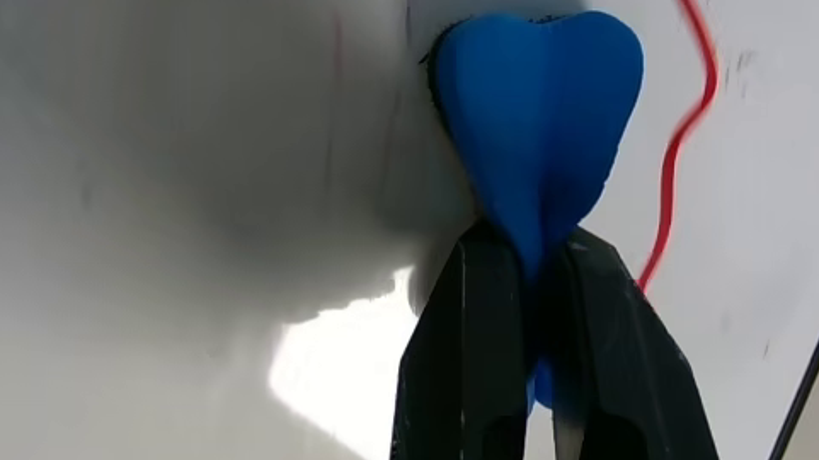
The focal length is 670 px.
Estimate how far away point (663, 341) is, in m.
0.091
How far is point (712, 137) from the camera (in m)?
0.150
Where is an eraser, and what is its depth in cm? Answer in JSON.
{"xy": [537, 130], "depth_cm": 11.1}
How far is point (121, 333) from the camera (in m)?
0.117
